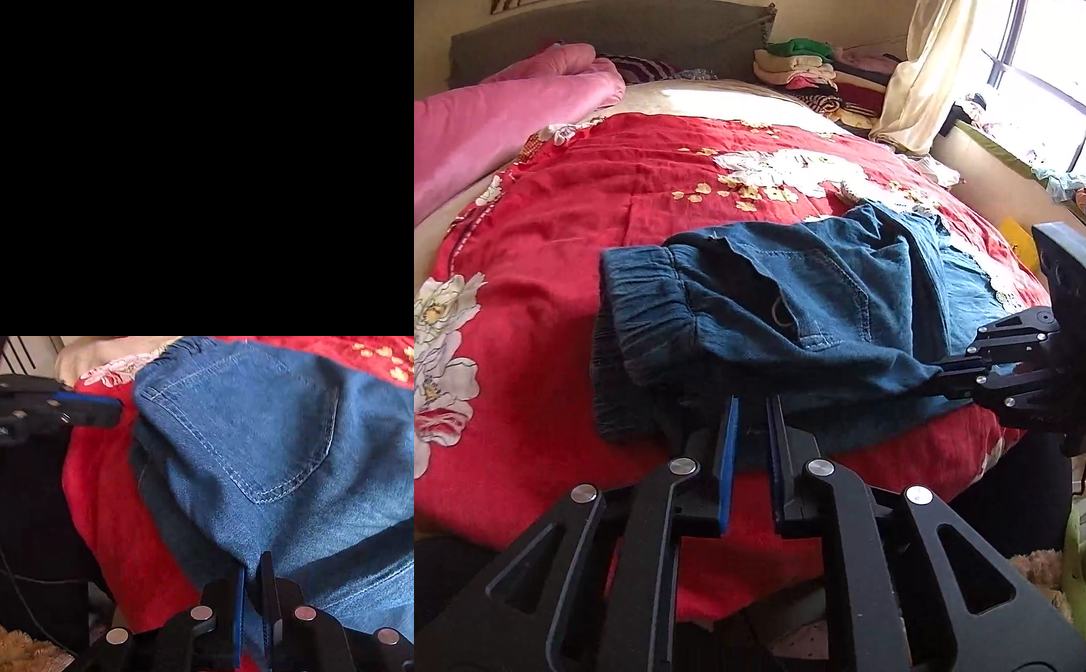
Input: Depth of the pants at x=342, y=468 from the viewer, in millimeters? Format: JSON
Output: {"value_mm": 132}
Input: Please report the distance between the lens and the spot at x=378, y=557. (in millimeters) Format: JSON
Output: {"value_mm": 107}
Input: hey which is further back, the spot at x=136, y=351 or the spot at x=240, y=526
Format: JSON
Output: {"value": "spot at x=136, y=351"}
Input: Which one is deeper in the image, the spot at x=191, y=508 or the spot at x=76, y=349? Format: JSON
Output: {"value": "spot at x=76, y=349"}
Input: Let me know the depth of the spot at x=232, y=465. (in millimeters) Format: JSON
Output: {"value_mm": 139}
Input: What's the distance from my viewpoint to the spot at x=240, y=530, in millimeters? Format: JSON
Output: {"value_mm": 120}
